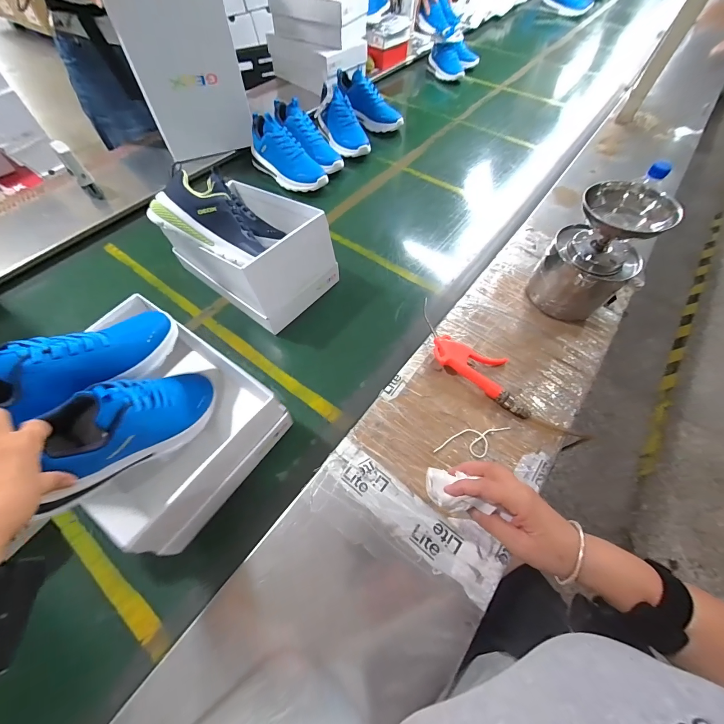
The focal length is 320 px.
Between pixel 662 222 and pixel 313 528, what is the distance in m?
0.677

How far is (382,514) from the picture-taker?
432 millimetres

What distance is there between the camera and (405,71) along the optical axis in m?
1.404

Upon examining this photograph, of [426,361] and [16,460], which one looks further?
[426,361]

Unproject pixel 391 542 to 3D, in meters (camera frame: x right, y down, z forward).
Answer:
(0.039, 0.238, 0.418)

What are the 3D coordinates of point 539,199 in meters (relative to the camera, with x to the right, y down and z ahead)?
(0.478, -0.437, 0.852)

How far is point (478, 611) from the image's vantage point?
384 millimetres

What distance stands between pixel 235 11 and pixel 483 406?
1919 mm

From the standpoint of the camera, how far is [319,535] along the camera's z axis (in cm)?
42.2

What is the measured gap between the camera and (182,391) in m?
0.447

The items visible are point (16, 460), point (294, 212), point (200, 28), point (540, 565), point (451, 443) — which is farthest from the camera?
point (200, 28)

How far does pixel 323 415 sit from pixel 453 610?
1.019ft

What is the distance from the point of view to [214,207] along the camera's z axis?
1.724ft

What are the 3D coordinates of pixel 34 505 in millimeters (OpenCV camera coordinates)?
(-262, 115, 254)

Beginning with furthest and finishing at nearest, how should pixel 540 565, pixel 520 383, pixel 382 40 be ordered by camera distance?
1. pixel 382 40
2. pixel 520 383
3. pixel 540 565

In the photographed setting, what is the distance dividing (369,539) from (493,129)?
4.204 feet

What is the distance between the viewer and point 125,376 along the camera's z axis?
1.351 ft

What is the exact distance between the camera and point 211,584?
40.1cm

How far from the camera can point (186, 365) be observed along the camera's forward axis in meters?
0.559

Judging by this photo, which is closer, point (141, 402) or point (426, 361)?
point (141, 402)

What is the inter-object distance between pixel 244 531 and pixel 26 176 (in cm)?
154.7

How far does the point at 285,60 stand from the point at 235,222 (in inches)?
40.09

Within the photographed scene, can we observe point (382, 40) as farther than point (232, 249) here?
Yes
